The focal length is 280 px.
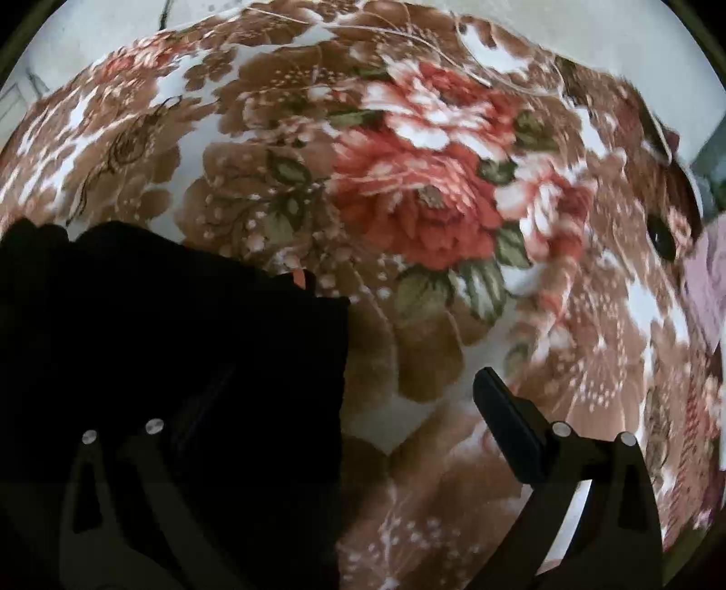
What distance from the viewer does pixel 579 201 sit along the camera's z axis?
0.198 metres

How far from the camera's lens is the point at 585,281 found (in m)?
0.178

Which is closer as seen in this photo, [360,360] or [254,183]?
[360,360]

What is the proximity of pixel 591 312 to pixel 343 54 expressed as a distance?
0.377 m

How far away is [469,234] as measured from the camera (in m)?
0.180

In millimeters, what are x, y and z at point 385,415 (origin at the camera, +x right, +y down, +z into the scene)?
(11, 60, 129)

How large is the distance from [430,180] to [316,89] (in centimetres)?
16.1

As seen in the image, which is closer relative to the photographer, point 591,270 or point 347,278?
point 347,278

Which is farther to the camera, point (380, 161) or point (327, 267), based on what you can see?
point (380, 161)

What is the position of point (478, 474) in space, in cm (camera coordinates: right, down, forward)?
(6.2, 9.7, 11.8)

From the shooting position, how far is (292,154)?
186mm

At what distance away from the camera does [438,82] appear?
0.248 metres

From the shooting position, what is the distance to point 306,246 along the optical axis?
158 millimetres

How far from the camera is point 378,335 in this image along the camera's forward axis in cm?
14.6

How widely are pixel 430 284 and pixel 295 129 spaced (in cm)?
17.1

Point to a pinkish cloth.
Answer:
(708, 282)

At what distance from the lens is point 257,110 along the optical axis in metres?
0.208

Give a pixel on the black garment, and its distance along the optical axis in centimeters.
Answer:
(182, 341), 11.1 centimeters

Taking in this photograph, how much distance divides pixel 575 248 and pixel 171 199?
11.88 inches
